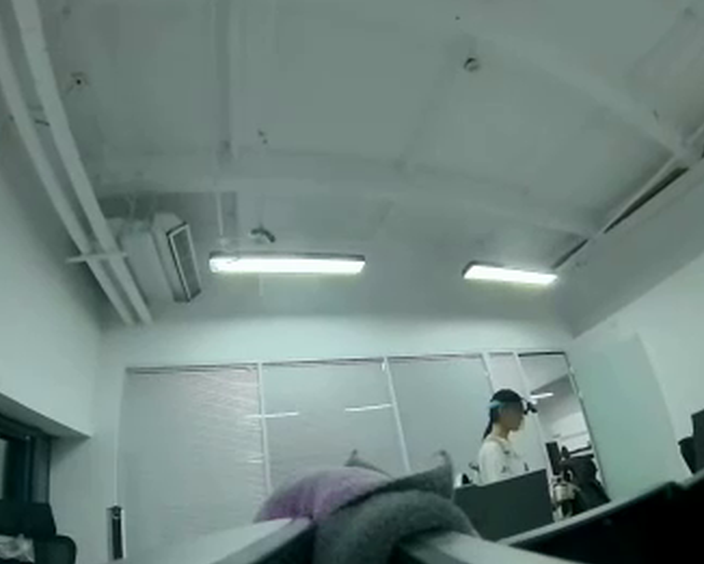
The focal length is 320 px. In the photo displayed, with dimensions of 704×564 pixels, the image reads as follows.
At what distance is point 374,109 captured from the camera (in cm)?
244.1

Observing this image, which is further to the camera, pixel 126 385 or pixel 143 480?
pixel 126 385

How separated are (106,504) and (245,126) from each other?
3030 mm

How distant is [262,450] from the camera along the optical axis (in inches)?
89.85

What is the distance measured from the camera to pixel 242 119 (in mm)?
2303

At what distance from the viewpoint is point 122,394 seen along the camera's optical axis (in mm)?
2214

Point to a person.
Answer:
[504,437]

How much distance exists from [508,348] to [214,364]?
315.2 centimetres

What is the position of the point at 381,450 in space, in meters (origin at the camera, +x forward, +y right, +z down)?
(2.521, 0.265, 1.424)

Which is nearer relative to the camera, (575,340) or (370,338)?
(370,338)

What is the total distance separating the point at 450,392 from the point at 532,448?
110.4 cm

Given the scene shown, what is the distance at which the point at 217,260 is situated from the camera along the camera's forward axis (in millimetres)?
2264

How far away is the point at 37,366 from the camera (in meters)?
1.47

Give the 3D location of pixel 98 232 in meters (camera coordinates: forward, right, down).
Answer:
(1.782, -1.580, -0.391)

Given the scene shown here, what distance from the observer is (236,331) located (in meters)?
2.83

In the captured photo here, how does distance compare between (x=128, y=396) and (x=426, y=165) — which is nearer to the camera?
(x=128, y=396)

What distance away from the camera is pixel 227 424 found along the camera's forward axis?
2.33 meters

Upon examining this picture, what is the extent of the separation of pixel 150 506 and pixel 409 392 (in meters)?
2.44
